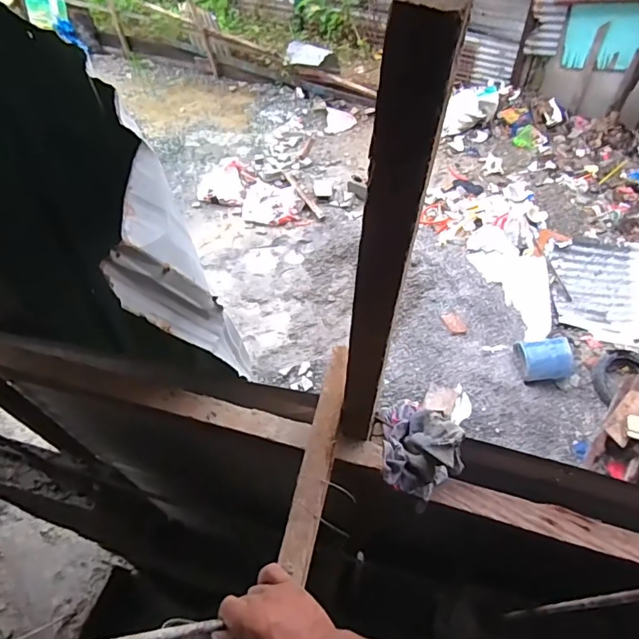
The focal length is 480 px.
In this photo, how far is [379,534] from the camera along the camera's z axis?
4.362 feet

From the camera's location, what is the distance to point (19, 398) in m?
1.262

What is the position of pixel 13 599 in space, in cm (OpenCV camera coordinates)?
(-124.4, 114.5, 204.6)

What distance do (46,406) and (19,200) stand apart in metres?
0.629

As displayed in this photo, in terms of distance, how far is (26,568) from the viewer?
210.8cm

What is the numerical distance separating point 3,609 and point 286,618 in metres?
2.143

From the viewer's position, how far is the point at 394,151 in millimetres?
325

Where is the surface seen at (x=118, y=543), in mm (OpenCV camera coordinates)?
(-730, 820, 1810)

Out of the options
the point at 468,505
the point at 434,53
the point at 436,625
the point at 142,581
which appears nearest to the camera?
the point at 434,53

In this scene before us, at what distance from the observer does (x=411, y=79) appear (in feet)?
0.926

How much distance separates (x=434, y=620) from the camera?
1.243 metres

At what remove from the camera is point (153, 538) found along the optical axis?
171.7 cm

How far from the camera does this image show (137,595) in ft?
6.609

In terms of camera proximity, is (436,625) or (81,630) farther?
(81,630)

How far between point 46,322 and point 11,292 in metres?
0.081

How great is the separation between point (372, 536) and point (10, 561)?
5.531 ft

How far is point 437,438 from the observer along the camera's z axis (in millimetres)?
708

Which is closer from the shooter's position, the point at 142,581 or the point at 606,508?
the point at 606,508

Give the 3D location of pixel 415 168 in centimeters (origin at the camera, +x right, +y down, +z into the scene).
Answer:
(6.7, -10.4, 32.9)

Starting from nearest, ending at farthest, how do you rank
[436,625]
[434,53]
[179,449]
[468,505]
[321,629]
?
1. [434,53]
2. [321,629]
3. [468,505]
4. [436,625]
5. [179,449]

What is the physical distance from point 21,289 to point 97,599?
1508mm

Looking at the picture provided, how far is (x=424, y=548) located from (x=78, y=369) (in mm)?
994

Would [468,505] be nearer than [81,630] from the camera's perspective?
Yes
